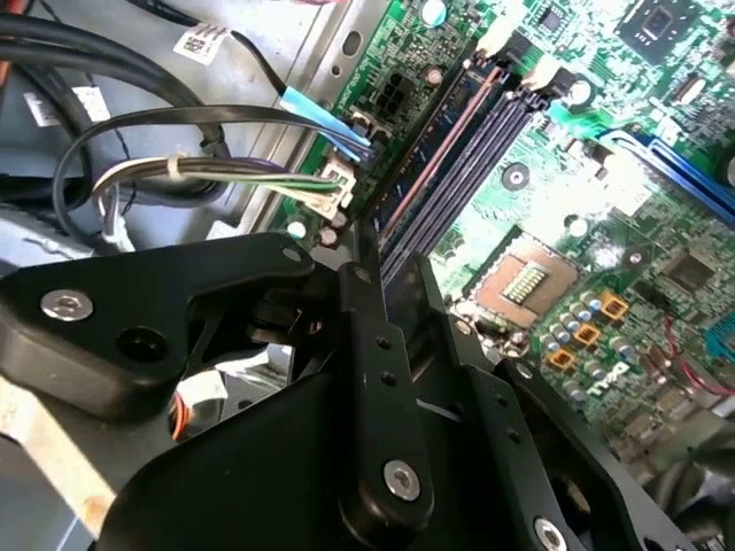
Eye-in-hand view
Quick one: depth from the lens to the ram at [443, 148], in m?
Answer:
Looks like 0.149 m.
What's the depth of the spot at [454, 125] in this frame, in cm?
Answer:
It's 14.7 cm away.
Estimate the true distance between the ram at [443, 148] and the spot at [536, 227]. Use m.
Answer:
Looks like 0.079 m.
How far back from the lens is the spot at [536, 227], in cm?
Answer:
Approximately 20.6 cm.
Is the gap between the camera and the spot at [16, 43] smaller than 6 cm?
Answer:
no
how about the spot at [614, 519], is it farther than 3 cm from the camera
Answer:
yes
